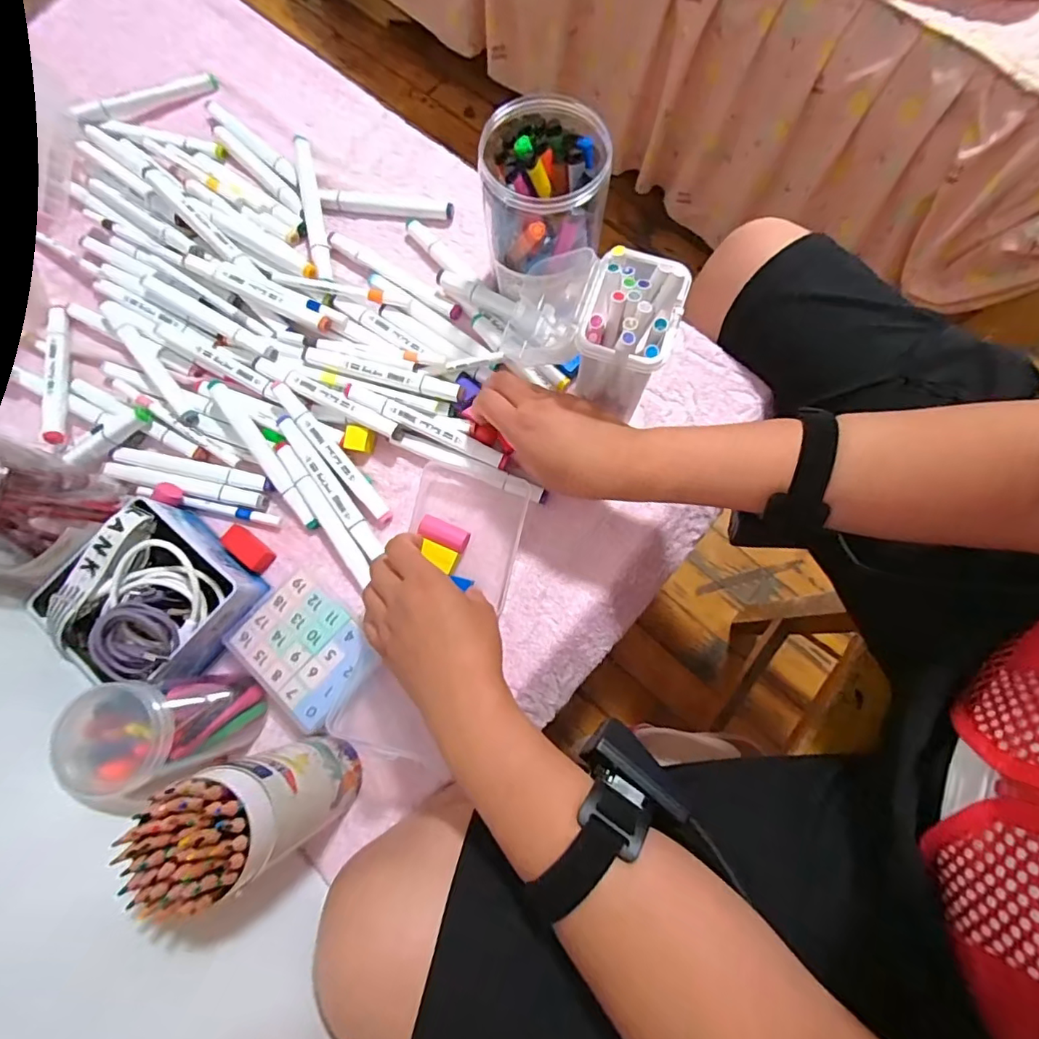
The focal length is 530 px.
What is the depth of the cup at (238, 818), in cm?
33.0
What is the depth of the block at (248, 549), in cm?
46.0
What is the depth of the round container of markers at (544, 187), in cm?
43.4
